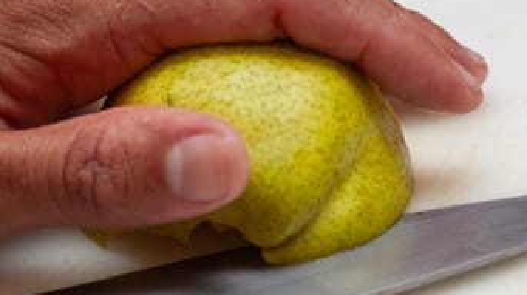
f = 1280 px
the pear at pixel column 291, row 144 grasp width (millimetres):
72
